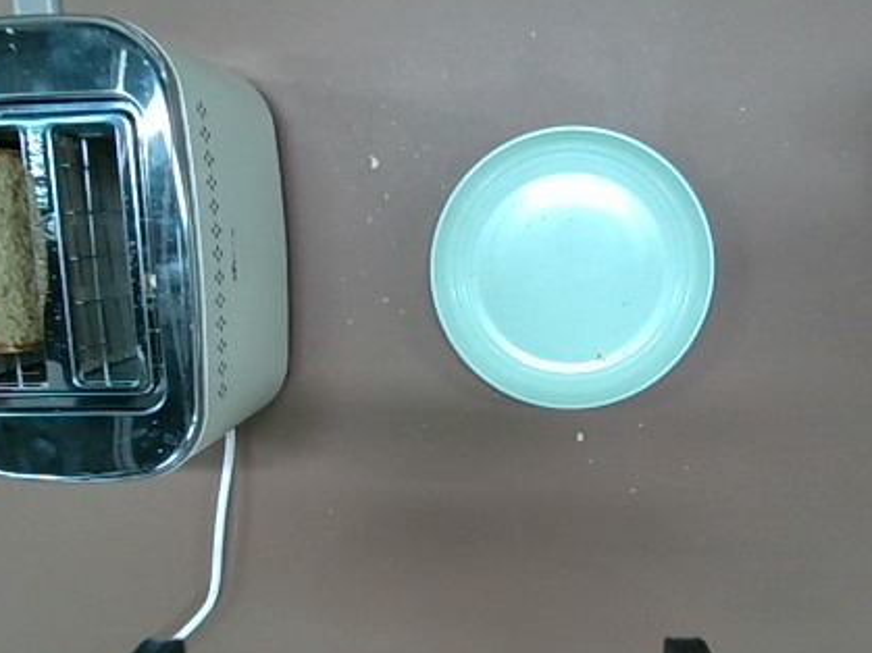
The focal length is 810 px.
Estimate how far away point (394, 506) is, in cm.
62.9
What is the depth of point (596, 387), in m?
0.589
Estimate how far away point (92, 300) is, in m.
0.446
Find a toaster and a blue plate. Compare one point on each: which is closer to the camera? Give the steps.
Toaster: pixel (146, 148), depth: about 41.4 cm
Blue plate: pixel (571, 252), depth: about 58.3 cm
Compare the depths: 41.4 < 58.3
Closer to the camera: toaster
